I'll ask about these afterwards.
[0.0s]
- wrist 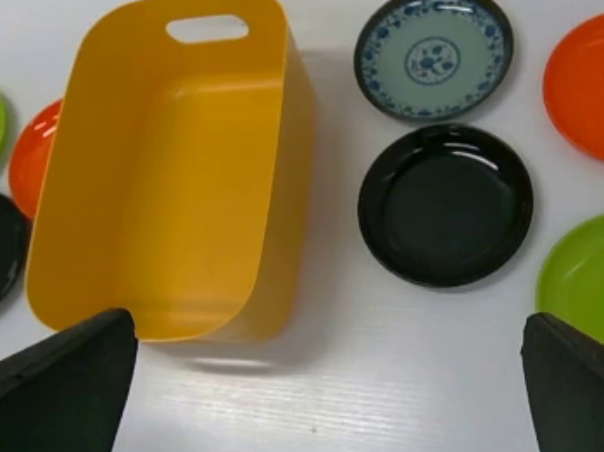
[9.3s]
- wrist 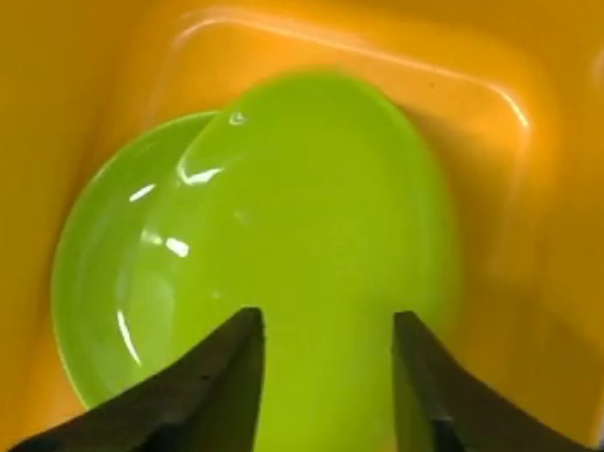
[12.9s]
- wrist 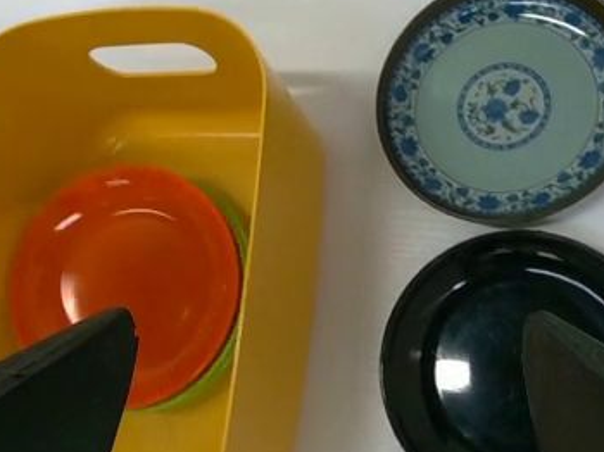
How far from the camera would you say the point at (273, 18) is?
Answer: approx. 0.470 metres
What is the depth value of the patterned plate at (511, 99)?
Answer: approx. 0.392 metres
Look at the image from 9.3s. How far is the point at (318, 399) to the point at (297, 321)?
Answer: approx. 0.027 metres
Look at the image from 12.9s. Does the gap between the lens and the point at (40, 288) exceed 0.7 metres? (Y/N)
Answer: N
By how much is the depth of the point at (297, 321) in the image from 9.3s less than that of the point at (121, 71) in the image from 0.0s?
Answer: 0.440 metres
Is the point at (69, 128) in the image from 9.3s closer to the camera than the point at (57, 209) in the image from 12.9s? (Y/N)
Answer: Y
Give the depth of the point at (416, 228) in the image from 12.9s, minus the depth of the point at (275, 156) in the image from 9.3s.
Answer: 0.167 metres
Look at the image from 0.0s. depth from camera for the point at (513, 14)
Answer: approx. 0.637 metres
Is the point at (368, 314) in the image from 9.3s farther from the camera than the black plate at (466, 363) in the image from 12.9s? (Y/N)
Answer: N
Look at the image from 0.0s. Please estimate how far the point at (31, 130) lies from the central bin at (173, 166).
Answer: approx. 0.183 metres
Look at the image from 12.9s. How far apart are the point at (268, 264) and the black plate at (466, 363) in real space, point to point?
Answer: approx. 0.127 metres
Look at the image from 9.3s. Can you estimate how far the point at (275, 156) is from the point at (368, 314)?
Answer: approx. 0.063 metres
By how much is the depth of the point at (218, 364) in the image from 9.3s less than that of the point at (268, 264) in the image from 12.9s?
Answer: 0.222 metres
